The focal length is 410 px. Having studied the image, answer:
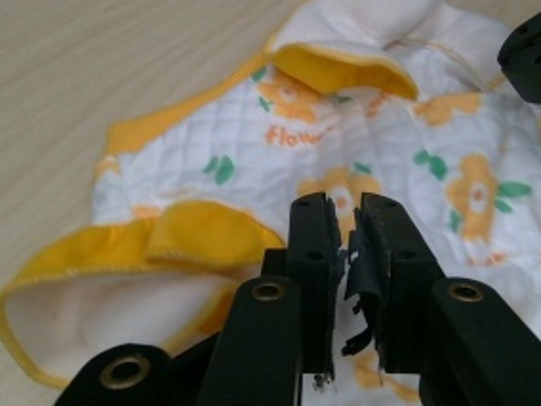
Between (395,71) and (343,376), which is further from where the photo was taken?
(395,71)

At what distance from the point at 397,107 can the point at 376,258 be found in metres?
0.118

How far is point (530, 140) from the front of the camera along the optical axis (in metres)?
0.168

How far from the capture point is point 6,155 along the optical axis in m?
0.198

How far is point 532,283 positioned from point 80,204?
0.177m

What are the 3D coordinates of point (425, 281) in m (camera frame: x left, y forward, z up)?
(-0.028, 0.071, -0.014)

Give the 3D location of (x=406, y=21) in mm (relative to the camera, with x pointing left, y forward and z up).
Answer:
(-67, 199, 89)

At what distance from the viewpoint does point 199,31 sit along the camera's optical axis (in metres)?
0.237

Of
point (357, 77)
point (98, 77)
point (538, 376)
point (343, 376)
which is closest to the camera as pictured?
point (538, 376)

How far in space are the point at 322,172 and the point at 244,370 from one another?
11.9 cm

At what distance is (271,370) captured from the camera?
5.3cm

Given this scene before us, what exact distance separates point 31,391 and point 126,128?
105mm

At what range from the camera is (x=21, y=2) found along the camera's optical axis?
0.258 meters

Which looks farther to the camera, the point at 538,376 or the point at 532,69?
the point at 532,69

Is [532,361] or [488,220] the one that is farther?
[488,220]

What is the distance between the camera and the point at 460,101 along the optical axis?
6.83 inches

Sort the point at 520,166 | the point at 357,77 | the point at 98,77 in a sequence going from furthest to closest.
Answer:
1. the point at 98,77
2. the point at 357,77
3. the point at 520,166

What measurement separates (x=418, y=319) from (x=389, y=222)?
0.021 m

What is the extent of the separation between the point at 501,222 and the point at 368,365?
2.89 inches

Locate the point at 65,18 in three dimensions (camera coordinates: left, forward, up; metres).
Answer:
(0.117, 0.249, 0.106)

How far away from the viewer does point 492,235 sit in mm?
143

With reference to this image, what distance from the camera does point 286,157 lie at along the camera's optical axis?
0.173 meters

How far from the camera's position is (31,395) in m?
0.143
